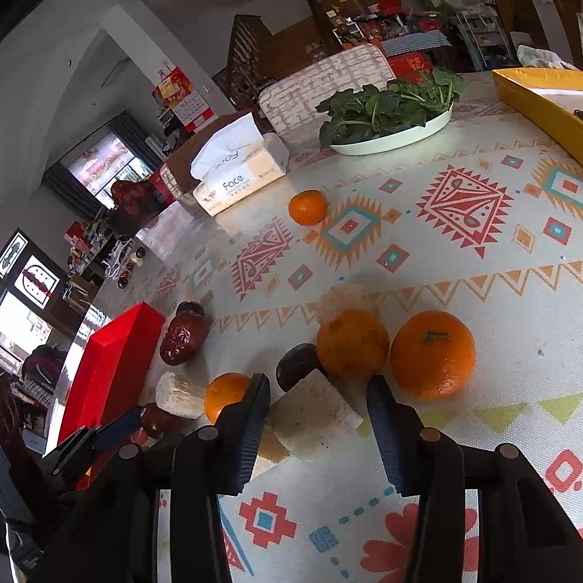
(1) If a cursor that belongs on the brighter orange at (306, 207) sat on the big orange at (433, 357) instead, which way would it be off, right or left? Format: JSON
Solution: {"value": "right"}
(2) Is the list [the brighter orange at (306, 207), the big orange at (433, 357)] already sorted by image x from largest to smallest, with x growing rightward? Format: JSON
Solution: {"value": "no"}
(3) If depth keying removed only the more distant of the big orange at (433, 357) and the brighter orange at (306, 207), would the brighter orange at (306, 207) disappear from the picture? Format: JSON
Solution: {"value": "yes"}
(4) If an editor dragged the two together until they overlapped, respecting occlusion by depth, which of the brighter orange at (306, 207) or the big orange at (433, 357) would get covered? Format: JSON
Solution: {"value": "the brighter orange"}
